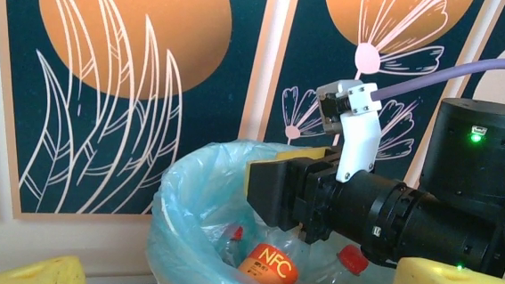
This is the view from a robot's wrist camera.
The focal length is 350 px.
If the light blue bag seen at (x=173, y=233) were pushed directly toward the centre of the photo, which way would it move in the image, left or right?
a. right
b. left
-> a. right
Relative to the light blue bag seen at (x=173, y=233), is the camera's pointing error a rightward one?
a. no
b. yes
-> b. yes
